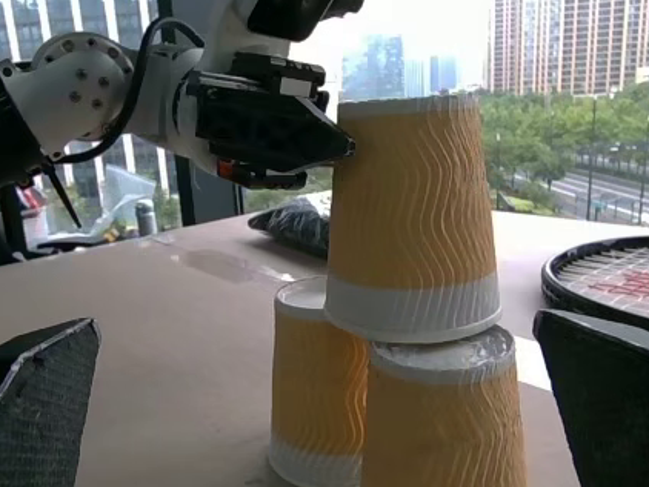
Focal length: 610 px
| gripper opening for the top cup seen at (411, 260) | 2 in |
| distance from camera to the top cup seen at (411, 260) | 8 in |
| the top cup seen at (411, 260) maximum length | 3 in |
